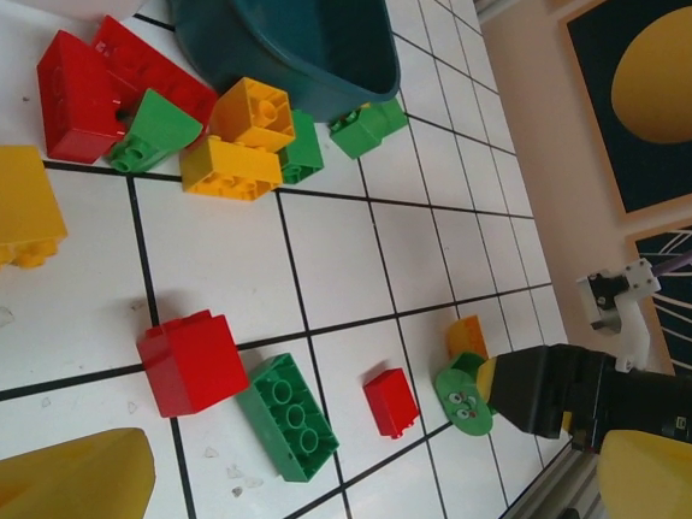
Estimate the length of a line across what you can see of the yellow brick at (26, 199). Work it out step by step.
Real span ≈ 4.8 cm
Edge pixels: (26, 146), (26, 267)
Span in pixels = 267 - 146 = 121 px
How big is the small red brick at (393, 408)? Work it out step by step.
Real span ≈ 4.2 cm
Edge pixels: (381, 375), (402, 431)
Span in pixels = √((402 - 381)² + (431 - 375)²) = 60 px
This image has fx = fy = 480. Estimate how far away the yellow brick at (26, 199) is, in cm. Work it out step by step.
Depth = focal length · real span / span in pixels = 480 · 4.8 / 121 = 19.0 cm
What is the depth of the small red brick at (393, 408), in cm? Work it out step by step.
Depth = focal length · real span / span in pixels = 480 · 4.2 / 60 = 33.6 cm
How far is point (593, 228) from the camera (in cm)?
70.6
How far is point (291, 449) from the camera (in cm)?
26.2
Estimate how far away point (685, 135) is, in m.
0.635
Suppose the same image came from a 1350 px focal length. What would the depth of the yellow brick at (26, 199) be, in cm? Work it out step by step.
Depth = focal length · real span / span in pixels = 1350 · 4.8 / 121 = 53.6 cm
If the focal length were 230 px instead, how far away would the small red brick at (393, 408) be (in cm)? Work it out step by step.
Depth = focal length · real span / span in pixels = 230 · 4.2 / 60 = 16.1 cm
